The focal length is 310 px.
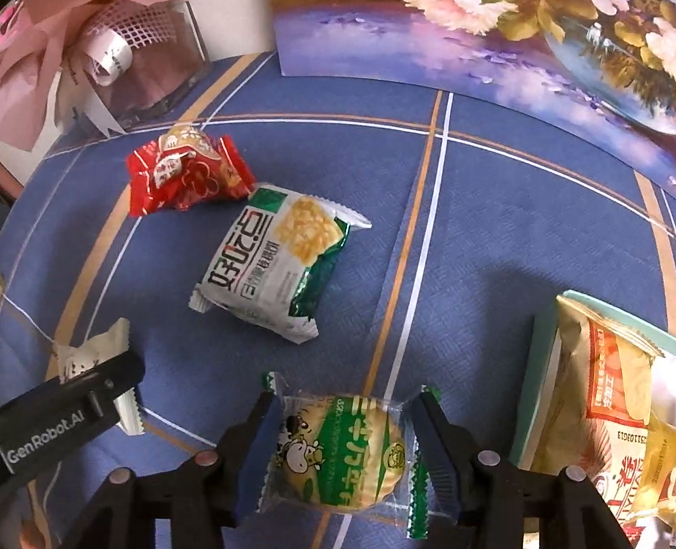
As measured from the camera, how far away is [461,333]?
0.136 meters

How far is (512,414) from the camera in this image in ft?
0.380

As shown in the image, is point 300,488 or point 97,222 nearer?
point 300,488

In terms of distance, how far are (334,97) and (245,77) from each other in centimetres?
12.3

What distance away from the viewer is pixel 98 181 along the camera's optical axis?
237 millimetres

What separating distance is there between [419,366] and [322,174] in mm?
128

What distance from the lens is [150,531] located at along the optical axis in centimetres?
4.6

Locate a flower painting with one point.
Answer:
(488, 41)

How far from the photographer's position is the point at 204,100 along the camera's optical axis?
262mm

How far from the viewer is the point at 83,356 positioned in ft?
0.440

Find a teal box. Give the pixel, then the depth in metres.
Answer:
(538, 366), 0.105 metres

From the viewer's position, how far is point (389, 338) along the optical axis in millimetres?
139

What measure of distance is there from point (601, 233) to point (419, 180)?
133 mm

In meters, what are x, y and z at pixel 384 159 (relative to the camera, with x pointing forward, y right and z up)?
(0.189, 0.030, 0.075)

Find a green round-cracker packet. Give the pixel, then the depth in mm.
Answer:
(343, 458), 94 mm

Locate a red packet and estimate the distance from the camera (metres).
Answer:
[187,173], 0.162 metres

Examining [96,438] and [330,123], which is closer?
[96,438]

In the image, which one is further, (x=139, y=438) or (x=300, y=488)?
(x=139, y=438)

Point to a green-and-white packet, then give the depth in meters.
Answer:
(278, 265), 0.134 meters

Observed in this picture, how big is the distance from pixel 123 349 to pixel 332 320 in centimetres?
11.9

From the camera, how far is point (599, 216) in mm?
157

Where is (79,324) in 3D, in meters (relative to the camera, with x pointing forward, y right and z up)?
(0.166, -0.191, -0.028)
